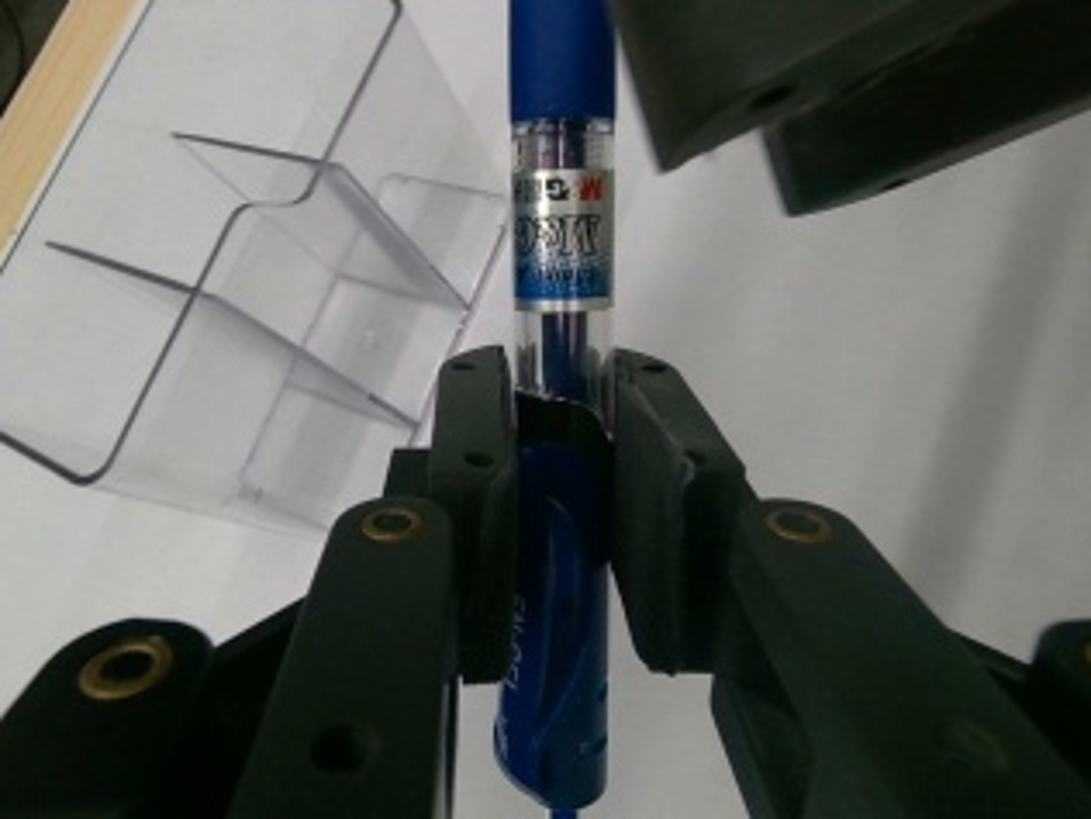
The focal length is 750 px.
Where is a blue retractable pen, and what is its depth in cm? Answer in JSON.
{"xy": [564, 88], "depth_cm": 8.9}
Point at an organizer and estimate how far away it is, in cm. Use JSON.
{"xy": [208, 381], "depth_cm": 15.5}
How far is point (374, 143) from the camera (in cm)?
17.8
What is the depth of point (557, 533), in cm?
9.4
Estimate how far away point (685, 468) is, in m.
0.078
